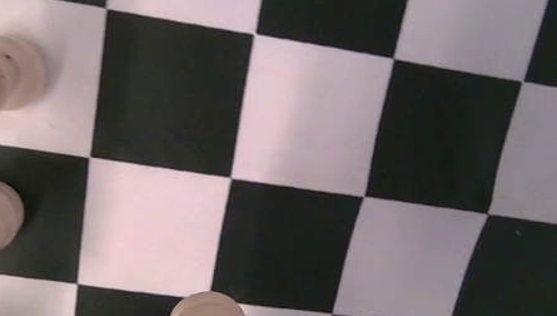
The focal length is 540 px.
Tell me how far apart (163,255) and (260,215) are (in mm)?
29

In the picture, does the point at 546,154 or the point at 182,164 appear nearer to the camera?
the point at 182,164

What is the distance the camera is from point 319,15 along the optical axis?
0.14 m

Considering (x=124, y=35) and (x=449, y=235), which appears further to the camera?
(x=449, y=235)

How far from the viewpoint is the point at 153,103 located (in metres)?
0.13

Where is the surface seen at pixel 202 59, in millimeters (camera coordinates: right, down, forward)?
(-19, -25, 134)

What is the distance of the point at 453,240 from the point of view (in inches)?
6.35

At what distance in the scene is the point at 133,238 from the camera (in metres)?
0.14

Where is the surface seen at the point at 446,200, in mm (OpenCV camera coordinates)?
(46, 12, 157)

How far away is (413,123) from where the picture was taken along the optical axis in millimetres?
150

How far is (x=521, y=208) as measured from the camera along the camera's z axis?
0.535ft

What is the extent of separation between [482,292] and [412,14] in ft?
0.28

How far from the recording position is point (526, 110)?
0.16 m

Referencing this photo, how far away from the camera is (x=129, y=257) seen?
143 millimetres

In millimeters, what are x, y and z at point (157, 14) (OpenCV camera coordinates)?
(-30, -35, 130)

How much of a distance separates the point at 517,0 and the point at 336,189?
2.63 inches

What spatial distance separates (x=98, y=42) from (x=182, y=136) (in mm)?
31

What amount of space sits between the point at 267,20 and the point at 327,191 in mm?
48

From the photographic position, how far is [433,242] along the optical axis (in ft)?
0.53

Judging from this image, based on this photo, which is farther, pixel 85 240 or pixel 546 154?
pixel 546 154

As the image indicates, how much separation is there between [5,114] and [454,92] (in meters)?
0.12
